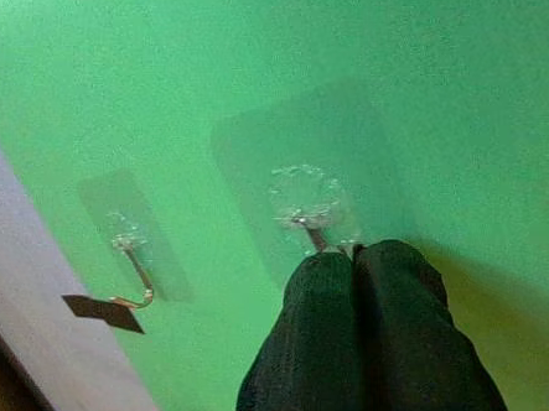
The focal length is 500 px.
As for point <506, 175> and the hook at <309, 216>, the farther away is the hook at <309, 216>.
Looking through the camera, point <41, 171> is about 0.22 m away.
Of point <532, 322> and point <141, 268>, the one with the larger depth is point <141, 268>.
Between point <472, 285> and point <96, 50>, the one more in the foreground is point <472, 285>.
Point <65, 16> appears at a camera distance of 0.15 m.
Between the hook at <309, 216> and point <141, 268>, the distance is 0.10 m.
